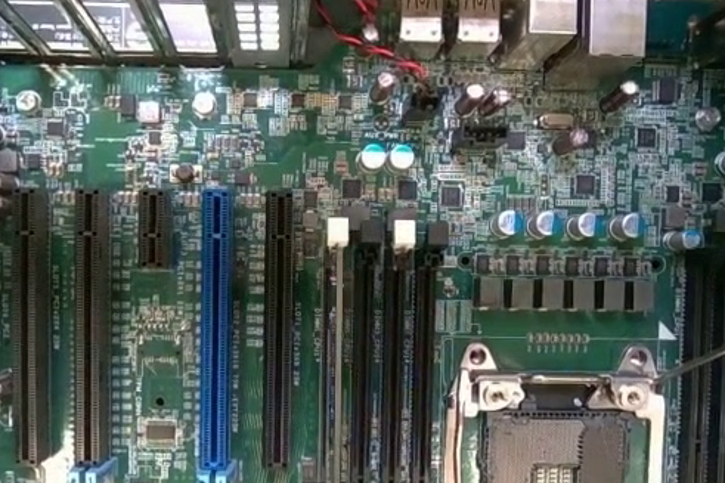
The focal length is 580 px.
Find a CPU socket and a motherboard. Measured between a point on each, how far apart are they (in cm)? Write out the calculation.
CPU socket: at (554, 480), depth ≈ 19.8 cm
Motherboard: at (173, 408), depth ≈ 19.7 cm
Offset in the image plane ≈ 13.3 cm
Depth offset = 19.8 − 19.7 = 0.1 cm
Total distance = √(offset in the image plane² + depth offset²) = √(13.3² + 0.1²) = 13.3 cm
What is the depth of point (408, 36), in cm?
17.8
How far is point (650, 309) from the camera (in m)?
0.19
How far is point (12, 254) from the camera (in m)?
0.19
